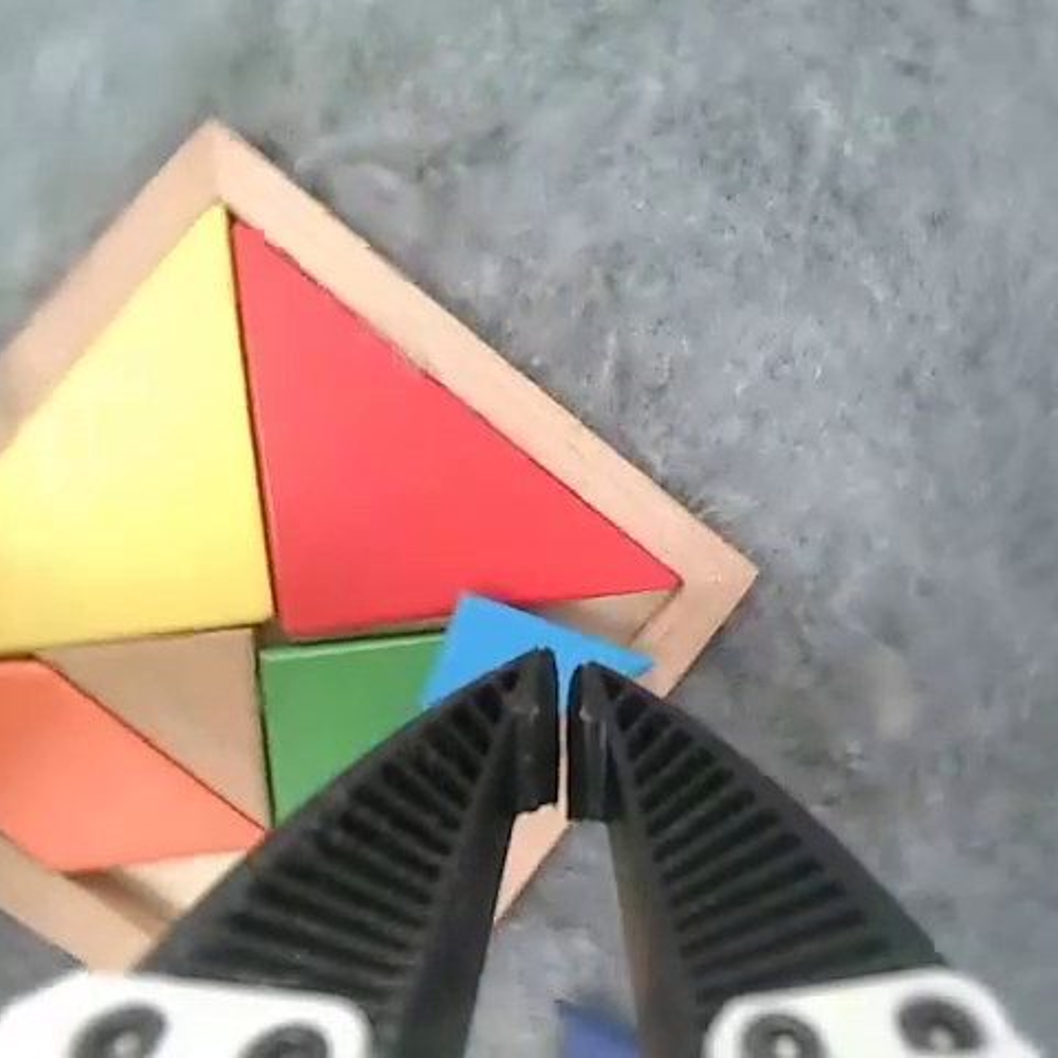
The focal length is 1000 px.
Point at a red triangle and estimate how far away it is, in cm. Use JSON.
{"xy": [404, 505], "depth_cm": 17.4}
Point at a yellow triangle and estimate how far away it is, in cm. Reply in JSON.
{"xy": [115, 527], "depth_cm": 16.9}
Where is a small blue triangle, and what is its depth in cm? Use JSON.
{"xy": [488, 633], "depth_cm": 17.2}
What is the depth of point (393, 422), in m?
0.173
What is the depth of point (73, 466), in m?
0.169
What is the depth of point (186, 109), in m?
0.180
